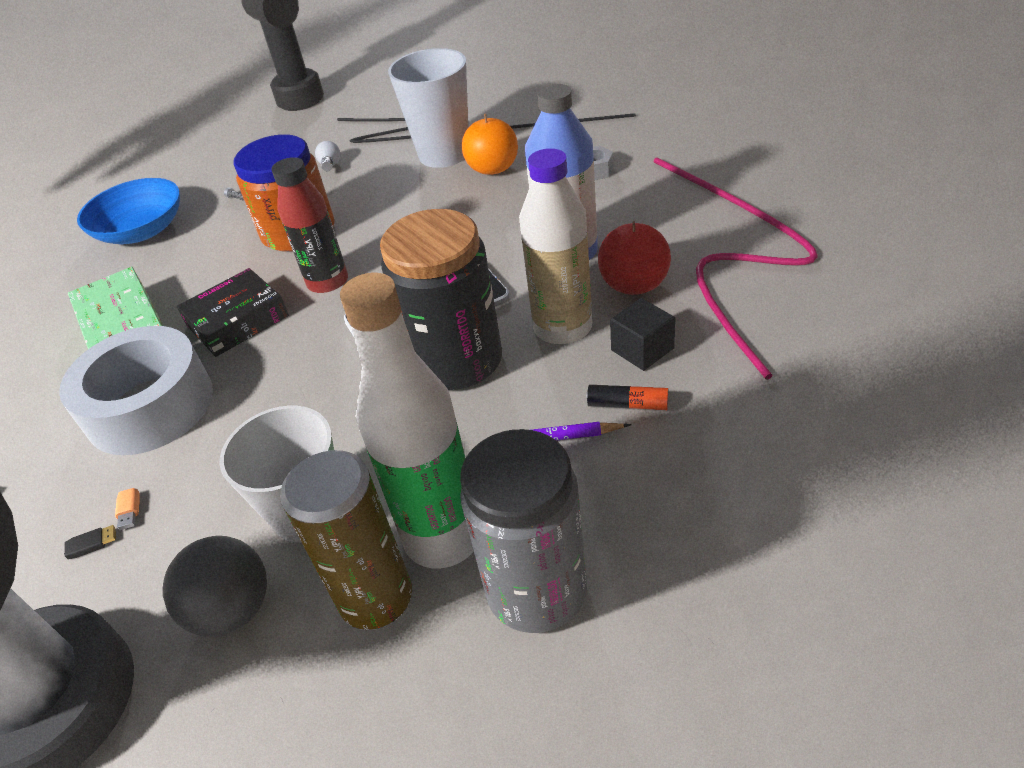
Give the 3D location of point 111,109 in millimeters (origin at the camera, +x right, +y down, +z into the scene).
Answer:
(-603, -414, 1209)

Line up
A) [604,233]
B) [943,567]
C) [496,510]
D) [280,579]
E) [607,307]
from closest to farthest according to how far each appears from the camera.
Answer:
[496,510], [943,567], [280,579], [607,307], [604,233]

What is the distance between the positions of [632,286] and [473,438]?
0.209 m

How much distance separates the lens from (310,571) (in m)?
0.586

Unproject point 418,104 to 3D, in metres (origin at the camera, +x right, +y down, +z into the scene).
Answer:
(-0.106, -0.316, 0.909)

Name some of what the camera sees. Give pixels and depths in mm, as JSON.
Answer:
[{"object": "ball", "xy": [214, 586], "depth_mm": 516}]

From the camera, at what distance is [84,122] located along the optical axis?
3.895ft

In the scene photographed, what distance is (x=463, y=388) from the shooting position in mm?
702

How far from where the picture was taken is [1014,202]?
0.797 meters

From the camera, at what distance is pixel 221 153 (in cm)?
106.7

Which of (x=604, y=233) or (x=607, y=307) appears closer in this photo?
(x=607, y=307)

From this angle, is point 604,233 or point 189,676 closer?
point 189,676

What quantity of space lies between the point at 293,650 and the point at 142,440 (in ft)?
0.833

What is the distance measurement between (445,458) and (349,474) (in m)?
0.063

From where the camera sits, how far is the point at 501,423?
2.190 feet

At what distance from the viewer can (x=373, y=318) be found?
1.408 ft

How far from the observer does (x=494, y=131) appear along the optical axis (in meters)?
0.906

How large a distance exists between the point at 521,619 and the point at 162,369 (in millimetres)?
440
